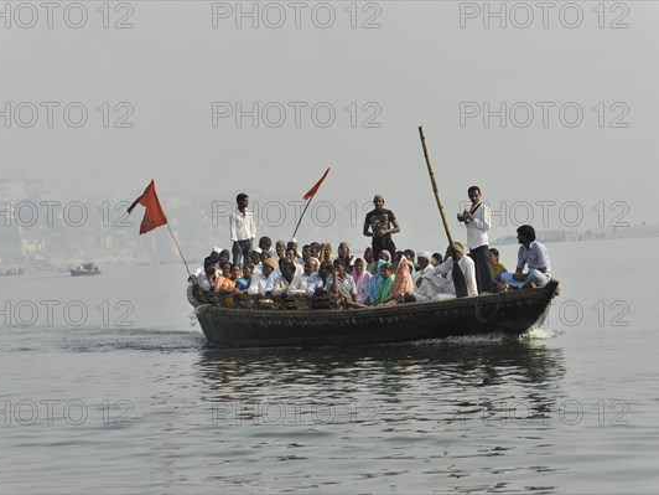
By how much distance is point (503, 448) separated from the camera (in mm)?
15112

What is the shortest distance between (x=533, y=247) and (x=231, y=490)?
12.4 m

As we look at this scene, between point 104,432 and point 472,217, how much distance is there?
9.19 metres

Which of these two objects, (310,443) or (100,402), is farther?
(100,402)

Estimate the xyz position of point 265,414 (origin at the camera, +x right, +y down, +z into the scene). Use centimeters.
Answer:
(-91, 239, 1874)

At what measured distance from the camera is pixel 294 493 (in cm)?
1338

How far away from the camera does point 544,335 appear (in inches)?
1169

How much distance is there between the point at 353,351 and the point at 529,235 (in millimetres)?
4615

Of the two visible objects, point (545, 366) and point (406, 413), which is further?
point (545, 366)

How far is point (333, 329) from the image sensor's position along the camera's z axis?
26781 mm

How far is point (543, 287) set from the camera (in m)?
25.0

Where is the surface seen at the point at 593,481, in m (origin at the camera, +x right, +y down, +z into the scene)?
(2.67, 2.37, 13.23)

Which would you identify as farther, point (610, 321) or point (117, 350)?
point (610, 321)

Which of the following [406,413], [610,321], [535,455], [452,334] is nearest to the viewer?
[535,455]

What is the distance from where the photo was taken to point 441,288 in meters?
25.9

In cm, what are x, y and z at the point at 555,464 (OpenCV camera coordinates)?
(243, 233, 1408)

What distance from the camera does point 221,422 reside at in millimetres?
18301

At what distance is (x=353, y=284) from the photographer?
2655 centimetres

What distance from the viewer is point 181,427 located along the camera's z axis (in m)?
18.1

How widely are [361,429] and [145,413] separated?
14.5 ft

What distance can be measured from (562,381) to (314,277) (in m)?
6.71

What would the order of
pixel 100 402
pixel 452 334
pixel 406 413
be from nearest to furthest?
pixel 406 413 < pixel 100 402 < pixel 452 334

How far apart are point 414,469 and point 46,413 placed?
8238 mm
